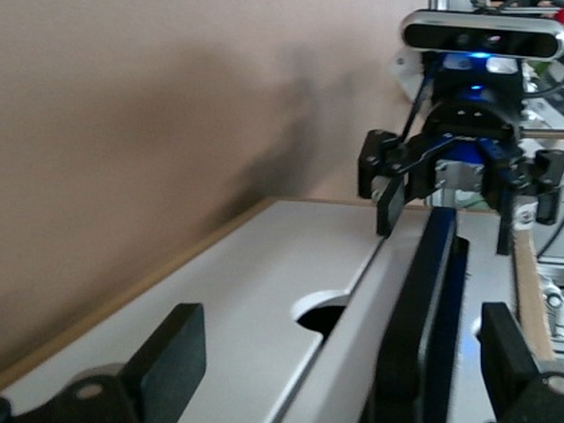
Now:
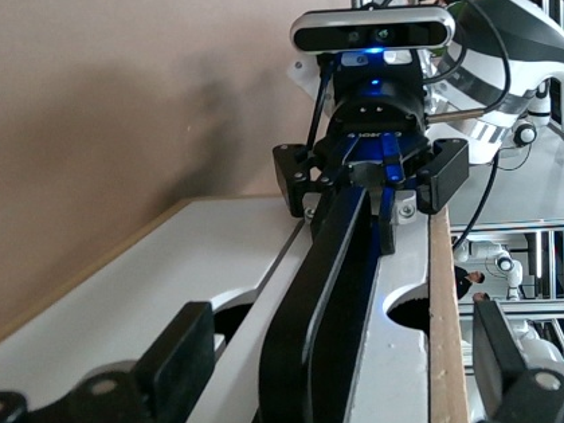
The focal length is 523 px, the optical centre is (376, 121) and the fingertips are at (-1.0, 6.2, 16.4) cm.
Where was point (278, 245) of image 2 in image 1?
[365, 251]
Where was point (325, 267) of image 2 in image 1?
[431, 270]
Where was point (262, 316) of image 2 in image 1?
[357, 319]
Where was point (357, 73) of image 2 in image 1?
[458, 76]
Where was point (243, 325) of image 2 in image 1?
[339, 326]
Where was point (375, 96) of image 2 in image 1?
[475, 100]
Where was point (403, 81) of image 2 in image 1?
[504, 90]
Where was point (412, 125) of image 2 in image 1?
[509, 135]
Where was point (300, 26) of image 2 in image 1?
[411, 21]
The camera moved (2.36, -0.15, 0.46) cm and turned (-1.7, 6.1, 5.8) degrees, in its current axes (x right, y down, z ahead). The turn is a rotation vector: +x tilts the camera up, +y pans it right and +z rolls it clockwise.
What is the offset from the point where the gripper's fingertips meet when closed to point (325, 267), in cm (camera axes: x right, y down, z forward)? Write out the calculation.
Match in image 1: (431, 270)
Lens distortion: small
With the camera's turn undone = (431, 270) rotated by (1.7, -6.1, -5.8) degrees = (389, 249)
Parallax in x = 389 - 325 = 64 px
Pixels from centre = 389 - 376 = 13 px
Depth = (focal length * move right - pixels from centre * move ahead) / parallax = (523 * 2.36 - 13 * 0.46) / 64 = (1234.28 - 5.98) / 64 = 1228.3 / 64 = 19.2 cm
Right of the camera = (x - centre x) * depth / focal length = (325 - 376) * 19.2 / 523 = -1.9 cm
Down from the camera = (y - centre y) * depth / focal length = (267 - 121) * 19.2 / 523 = 5.4 cm
From the fingertips = (right, down, depth) - fingertips = (-1.9, 5.4, 19.2) - (-1.0, 6.2, 16.4) = (-0.9, -0.8, 2.8) cm
Would closing now pinch that exact spot? no
